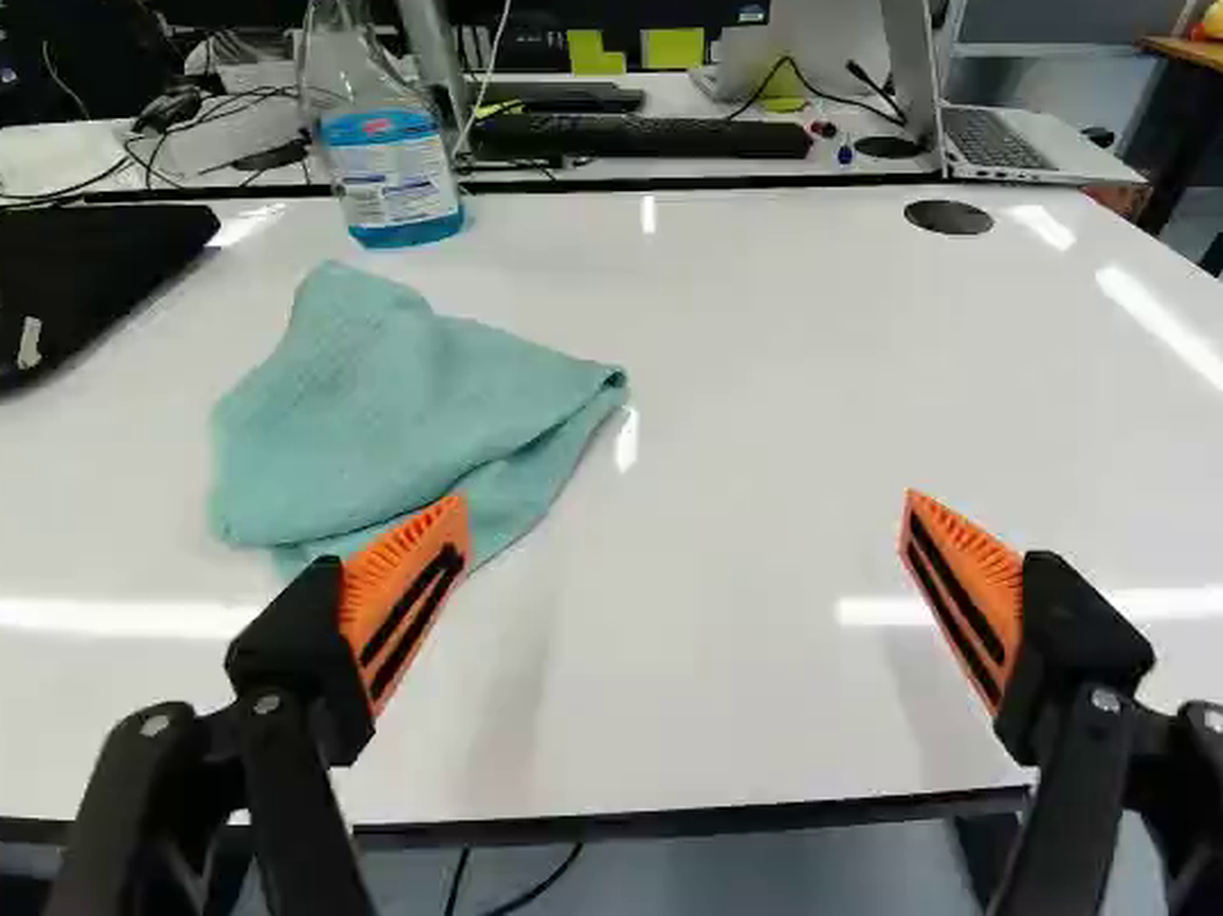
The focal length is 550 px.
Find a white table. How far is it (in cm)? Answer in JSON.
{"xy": [887, 370], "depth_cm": 37.3}
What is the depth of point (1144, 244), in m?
0.530
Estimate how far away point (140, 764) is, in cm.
9.2
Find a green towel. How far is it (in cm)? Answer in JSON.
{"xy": [397, 415], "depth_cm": 30.0}
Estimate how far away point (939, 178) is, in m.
0.671
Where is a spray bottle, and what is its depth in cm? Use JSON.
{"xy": [379, 105], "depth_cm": 44.5}
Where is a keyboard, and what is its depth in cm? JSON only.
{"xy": [636, 137], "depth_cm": 69.8}
